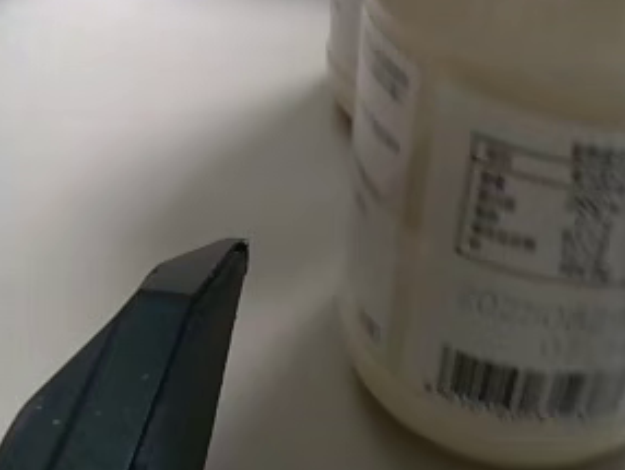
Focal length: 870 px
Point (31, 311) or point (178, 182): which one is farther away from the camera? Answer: Point (178, 182).
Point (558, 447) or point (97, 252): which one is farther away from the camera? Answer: Point (97, 252).
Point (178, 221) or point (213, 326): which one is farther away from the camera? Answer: Point (178, 221).
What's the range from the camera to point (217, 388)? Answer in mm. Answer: 102 mm.
